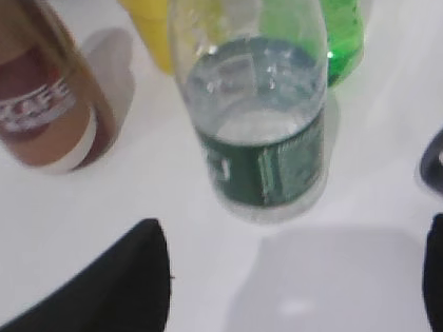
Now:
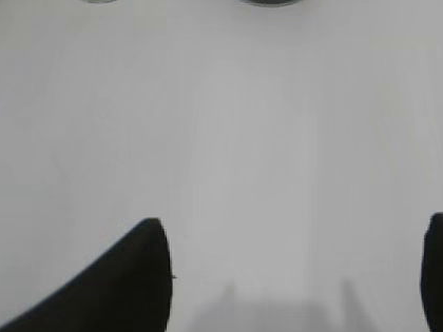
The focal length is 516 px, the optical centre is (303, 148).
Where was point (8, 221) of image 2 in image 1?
out of view
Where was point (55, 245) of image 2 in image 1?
out of view
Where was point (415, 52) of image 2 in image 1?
out of view
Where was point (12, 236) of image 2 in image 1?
out of view
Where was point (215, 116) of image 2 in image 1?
out of view
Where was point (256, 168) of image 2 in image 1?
out of view
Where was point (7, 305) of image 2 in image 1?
out of view
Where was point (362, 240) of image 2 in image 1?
out of view
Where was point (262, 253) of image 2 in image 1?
out of view
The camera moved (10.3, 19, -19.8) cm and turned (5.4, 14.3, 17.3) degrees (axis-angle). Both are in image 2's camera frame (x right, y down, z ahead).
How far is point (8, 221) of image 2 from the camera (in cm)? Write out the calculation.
In image 1: out of view, so can't triangulate
Estimated depth ≈ 32.0 cm
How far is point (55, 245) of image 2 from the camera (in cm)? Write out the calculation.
In image 1: out of view, so can't triangulate
Estimated depth ≈ 31.1 cm
